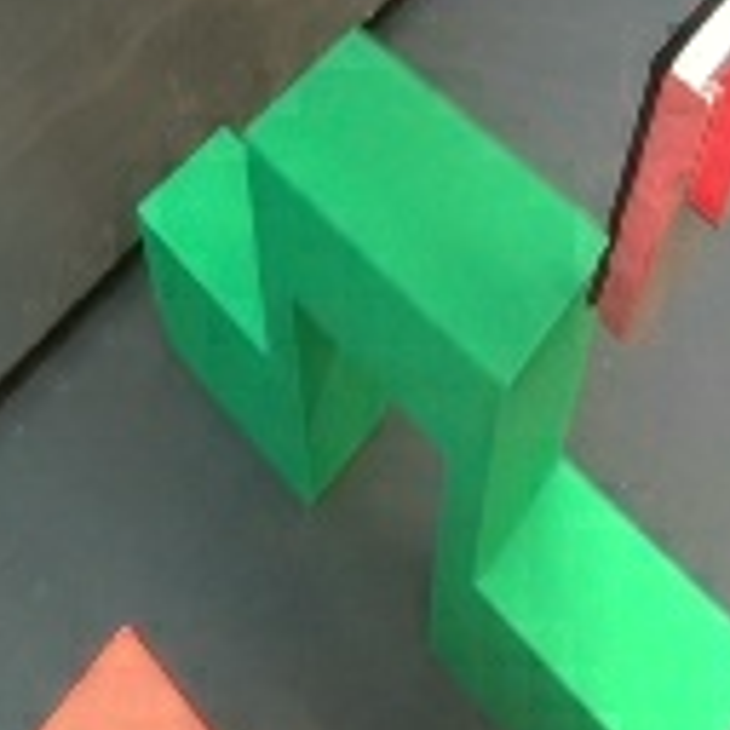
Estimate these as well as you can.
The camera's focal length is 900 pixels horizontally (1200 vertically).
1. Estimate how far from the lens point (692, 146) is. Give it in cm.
~11.3cm.
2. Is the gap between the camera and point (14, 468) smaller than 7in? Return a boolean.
False
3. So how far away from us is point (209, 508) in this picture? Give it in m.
~0.242m.
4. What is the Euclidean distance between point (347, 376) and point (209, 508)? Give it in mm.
~50mm.
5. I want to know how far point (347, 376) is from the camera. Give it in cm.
~22.2cm.
